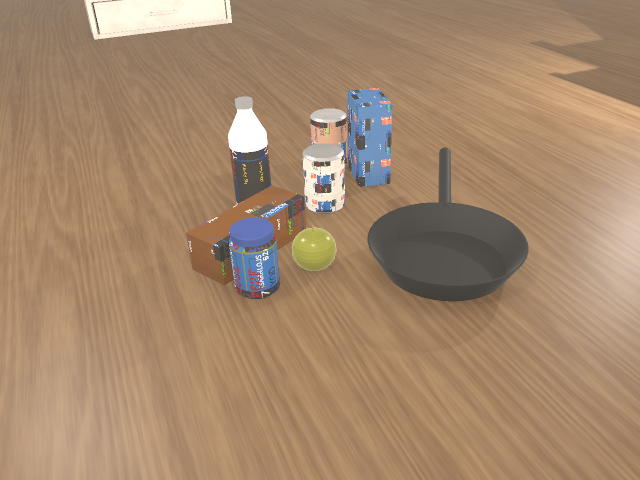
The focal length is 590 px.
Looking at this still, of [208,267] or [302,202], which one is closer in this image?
[208,267]

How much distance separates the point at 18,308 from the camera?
873 millimetres

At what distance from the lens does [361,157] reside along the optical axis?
44.60 inches

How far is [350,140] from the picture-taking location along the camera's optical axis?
119.3cm

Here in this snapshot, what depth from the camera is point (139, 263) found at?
37.93 inches

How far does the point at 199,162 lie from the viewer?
1.297 metres

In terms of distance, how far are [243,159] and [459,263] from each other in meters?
0.407

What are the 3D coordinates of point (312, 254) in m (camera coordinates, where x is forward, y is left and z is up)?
(0.887, 0.011, -0.022)

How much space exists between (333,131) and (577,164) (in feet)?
1.656

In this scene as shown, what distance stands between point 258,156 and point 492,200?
0.437 meters

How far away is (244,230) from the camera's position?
2.732ft

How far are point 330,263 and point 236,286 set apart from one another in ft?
0.487

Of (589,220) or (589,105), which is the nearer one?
(589,220)

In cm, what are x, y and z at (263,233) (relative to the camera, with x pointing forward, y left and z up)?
(82.4, 7.8, 0.9)

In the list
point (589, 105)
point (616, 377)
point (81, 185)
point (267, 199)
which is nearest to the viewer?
point (616, 377)

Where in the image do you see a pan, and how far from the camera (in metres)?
(447, 246), 0.964 metres

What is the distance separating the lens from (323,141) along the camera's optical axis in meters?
1.202

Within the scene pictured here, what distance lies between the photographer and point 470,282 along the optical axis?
2.882 ft

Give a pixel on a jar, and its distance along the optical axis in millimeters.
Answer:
[254,258], 826 millimeters
